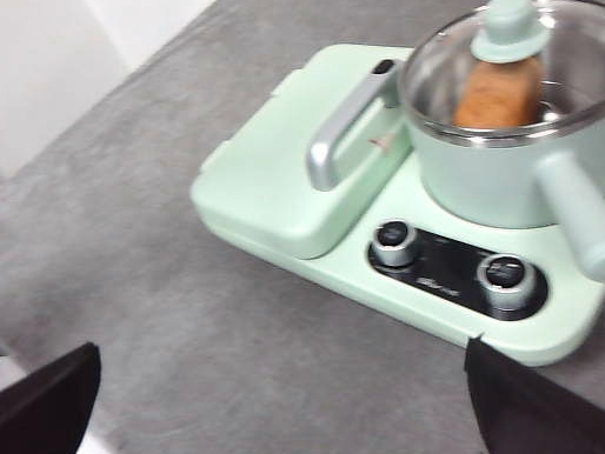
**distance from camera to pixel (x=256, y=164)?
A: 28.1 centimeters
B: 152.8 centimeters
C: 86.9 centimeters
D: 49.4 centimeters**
D

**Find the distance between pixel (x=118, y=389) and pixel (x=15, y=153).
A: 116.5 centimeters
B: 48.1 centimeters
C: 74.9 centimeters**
A

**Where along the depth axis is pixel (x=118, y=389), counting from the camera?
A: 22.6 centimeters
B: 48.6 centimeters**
B

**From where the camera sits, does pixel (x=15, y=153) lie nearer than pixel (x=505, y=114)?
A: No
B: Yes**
A

